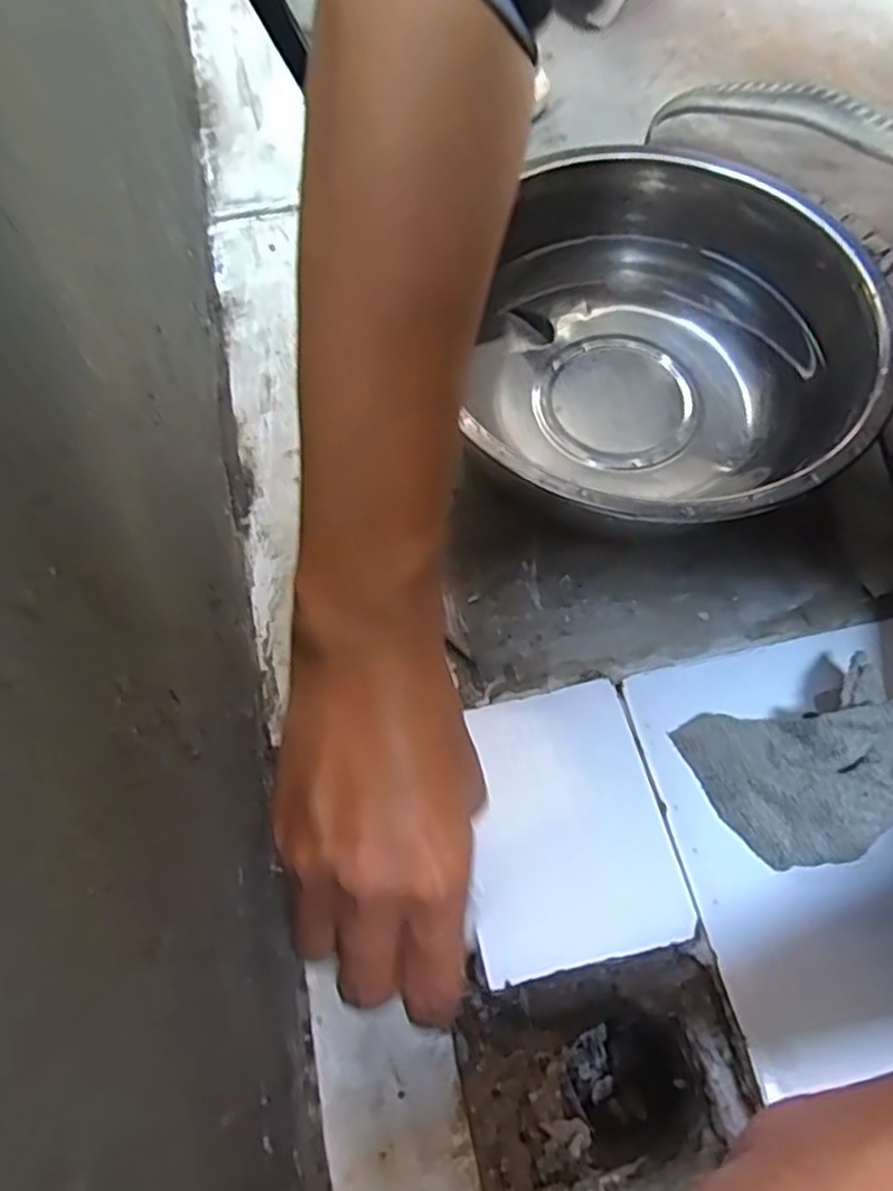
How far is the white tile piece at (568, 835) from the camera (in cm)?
33.2
